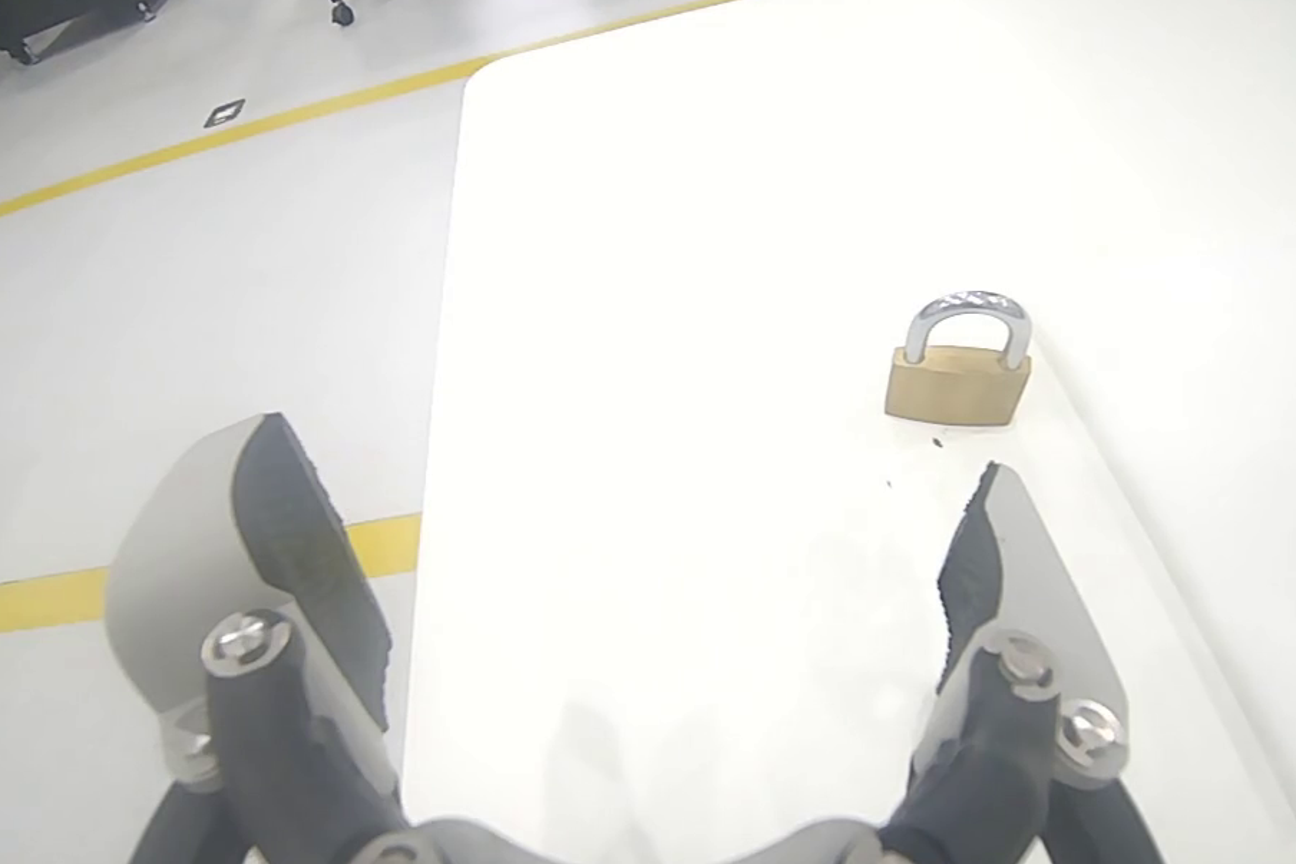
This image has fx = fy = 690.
Input: Judging by the image, how wide do you think the padlock at (x=959, y=364) is?
A) 4.6 cm B) 2.9 cm
Output: A
